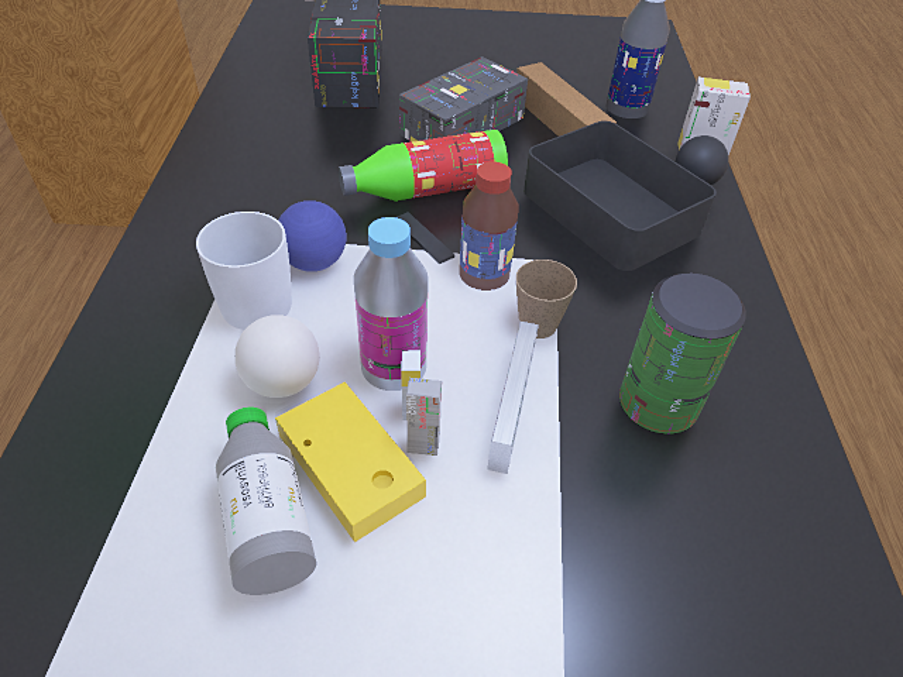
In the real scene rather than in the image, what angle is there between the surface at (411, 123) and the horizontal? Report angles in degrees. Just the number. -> 90
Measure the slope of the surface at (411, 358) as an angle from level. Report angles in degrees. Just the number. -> 0
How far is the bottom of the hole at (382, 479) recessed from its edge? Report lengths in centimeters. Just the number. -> 0.7
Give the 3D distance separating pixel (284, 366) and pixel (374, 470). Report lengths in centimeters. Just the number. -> 10.7
